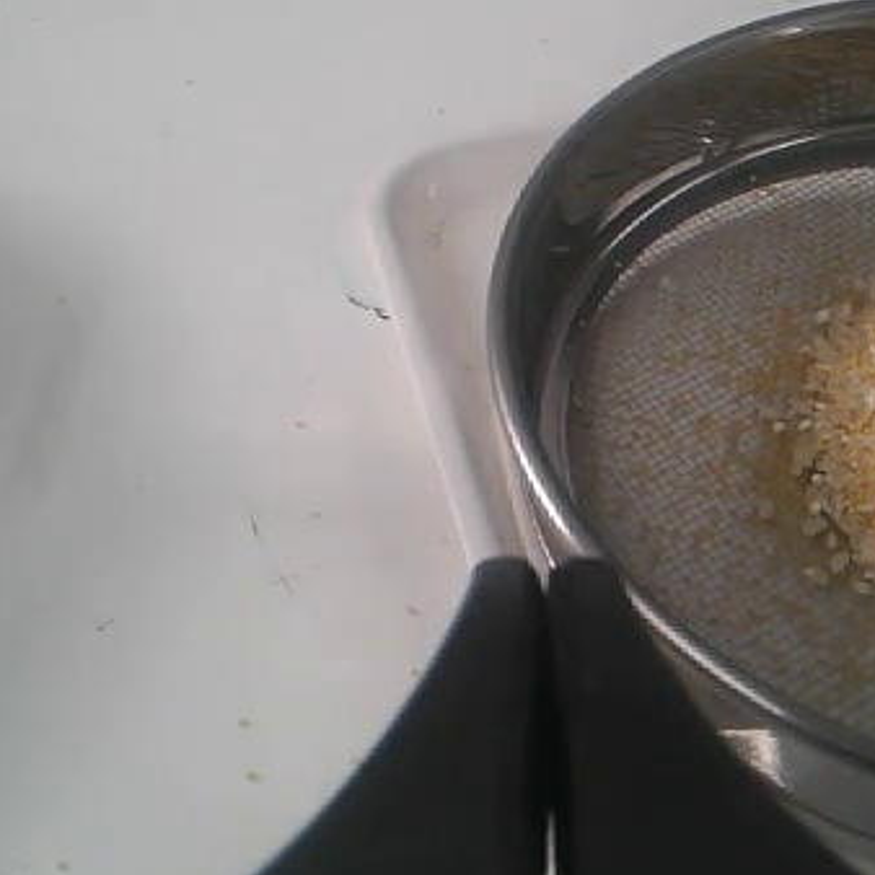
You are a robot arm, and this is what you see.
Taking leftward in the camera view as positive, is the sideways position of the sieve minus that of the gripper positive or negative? Negative.
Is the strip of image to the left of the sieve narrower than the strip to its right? No.
